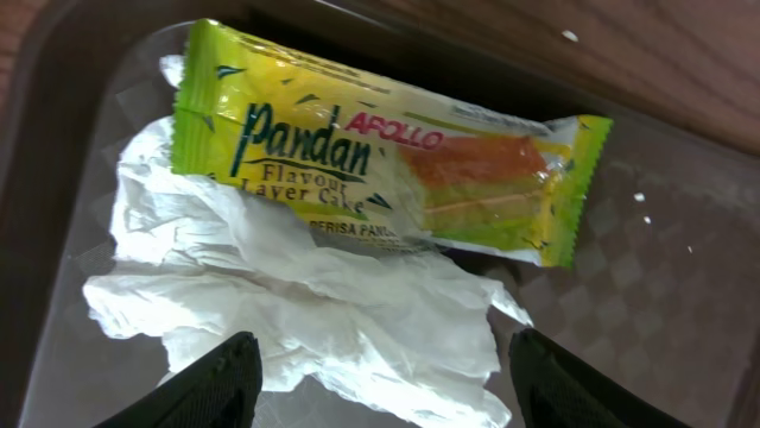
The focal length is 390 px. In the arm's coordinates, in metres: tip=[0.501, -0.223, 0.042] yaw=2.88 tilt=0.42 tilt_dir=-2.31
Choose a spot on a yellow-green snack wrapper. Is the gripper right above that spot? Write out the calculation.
Yellow-green snack wrapper: at (405, 168)
Going straight down, the gripper lands at: (367, 326)
Error right in the image ~ 0.016 m
Error up in the image ~ 0.046 m
Image right, in the arm's axes = (cos(yaw), sin(yaw)) = (cos(2.88), sin(2.88)) = (-0.966, 0.259)
Image up, in the arm's axes = (-sin(yaw), cos(yaw)) = (-0.259, -0.966)
Move = error right * image right + error up * image up = 0.016 * (-0.966, 0.259) + 0.046 * (-0.259, -0.966) = (-0.027, -0.040) m
Target = tip + move = (0.501, -0.223) + (-0.027, -0.040) = (0.474, -0.263) m
Distance to move = sqrt((-0.027)**2 + (-0.040)**2) = 0.048 m
Lined up (within 0.02 m)? 0.048 >= 0.02, so no
